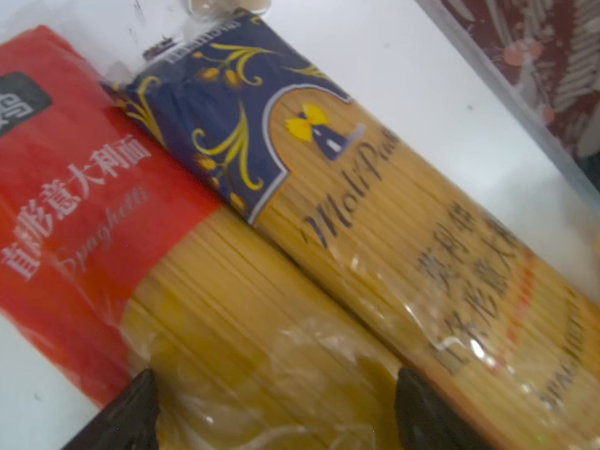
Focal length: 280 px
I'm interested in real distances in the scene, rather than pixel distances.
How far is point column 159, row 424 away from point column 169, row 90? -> ~0.103m
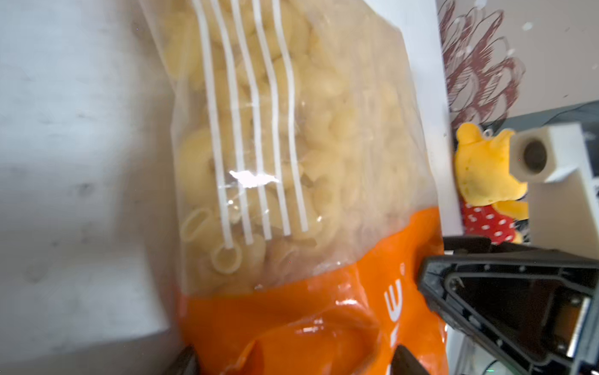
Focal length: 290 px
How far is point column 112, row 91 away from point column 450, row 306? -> ~0.173m
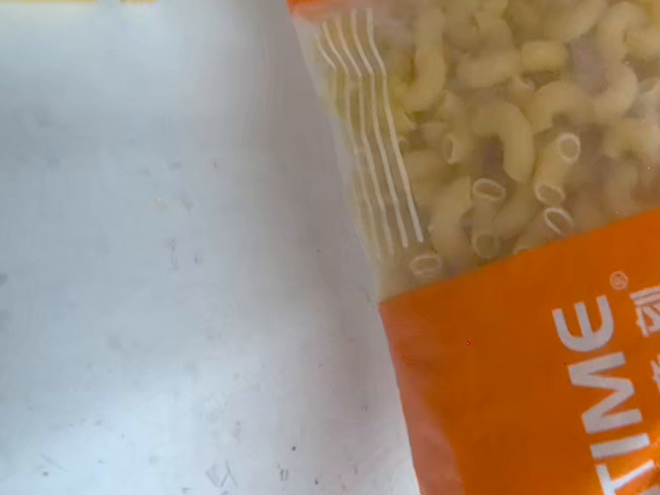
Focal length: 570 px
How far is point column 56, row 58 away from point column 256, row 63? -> ~0.078m
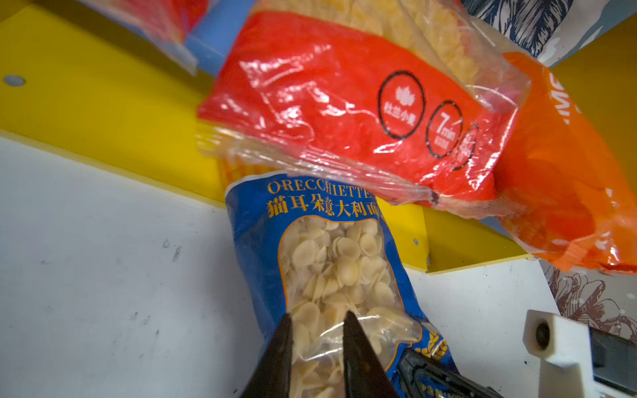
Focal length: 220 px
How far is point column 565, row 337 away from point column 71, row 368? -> ~0.315m
